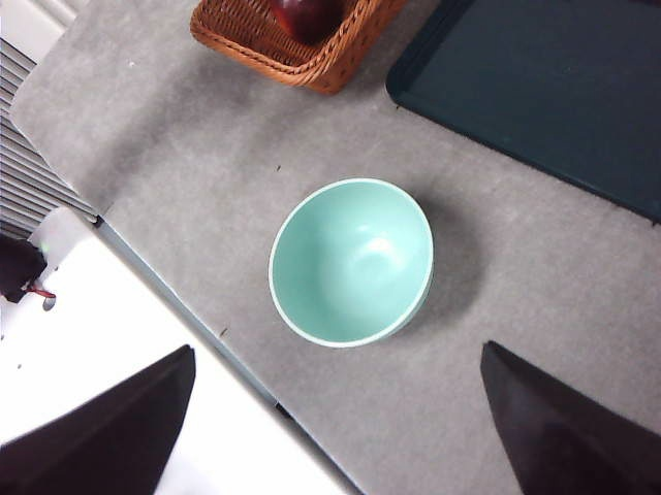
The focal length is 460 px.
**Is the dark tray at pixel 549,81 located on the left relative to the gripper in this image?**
no

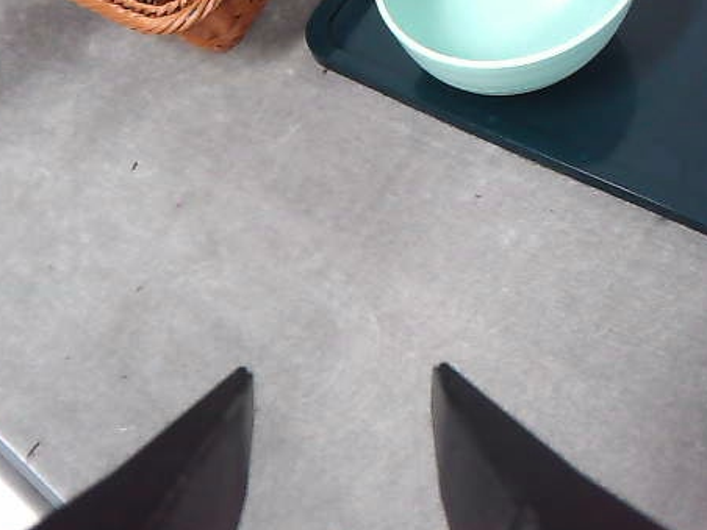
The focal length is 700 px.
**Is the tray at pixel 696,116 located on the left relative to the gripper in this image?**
no

